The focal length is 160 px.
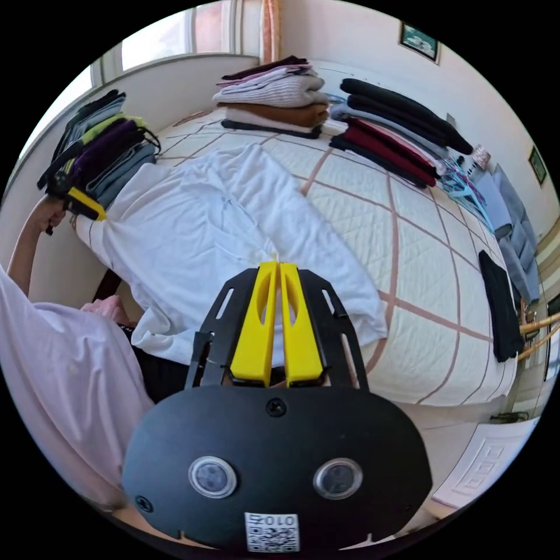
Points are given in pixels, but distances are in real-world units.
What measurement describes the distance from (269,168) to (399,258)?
308 mm

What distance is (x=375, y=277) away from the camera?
219 millimetres

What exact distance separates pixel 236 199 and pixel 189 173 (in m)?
0.191

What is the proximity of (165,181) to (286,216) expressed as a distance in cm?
32.9

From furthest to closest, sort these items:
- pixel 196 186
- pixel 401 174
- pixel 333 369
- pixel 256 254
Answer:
pixel 401 174 → pixel 196 186 → pixel 256 254 → pixel 333 369

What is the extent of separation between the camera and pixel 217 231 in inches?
9.30

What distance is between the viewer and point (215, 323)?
0.076 metres

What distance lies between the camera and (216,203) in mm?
255

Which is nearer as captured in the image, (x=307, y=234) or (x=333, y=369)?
(x=333, y=369)

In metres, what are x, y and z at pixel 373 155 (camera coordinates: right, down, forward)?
(0.274, -0.386, 0.348)

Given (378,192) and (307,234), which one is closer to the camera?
(307,234)

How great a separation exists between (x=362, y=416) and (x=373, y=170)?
528 mm

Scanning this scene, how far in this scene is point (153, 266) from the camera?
0.234 metres

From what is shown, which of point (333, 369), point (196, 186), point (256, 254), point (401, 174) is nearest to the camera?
point (333, 369)

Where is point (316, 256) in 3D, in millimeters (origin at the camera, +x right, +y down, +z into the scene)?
(47, -39, 216)

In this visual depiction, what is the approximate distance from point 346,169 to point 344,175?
0.039m

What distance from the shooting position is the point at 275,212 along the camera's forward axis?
24.6cm

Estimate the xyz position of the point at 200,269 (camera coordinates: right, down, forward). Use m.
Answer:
(-0.117, -0.024, 0.222)

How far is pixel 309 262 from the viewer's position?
0.708ft

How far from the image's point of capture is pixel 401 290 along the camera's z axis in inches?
8.43

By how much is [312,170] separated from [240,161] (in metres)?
0.168

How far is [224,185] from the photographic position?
0.895 feet
